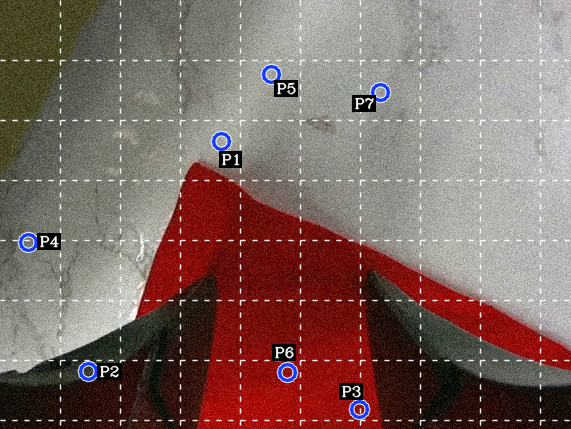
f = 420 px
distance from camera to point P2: 6.9 cm
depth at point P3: 16.1 cm
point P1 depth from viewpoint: 14.7 cm
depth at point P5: 14.3 cm
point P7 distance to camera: 14.3 cm
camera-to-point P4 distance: 15.4 cm
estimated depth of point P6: 15.9 cm
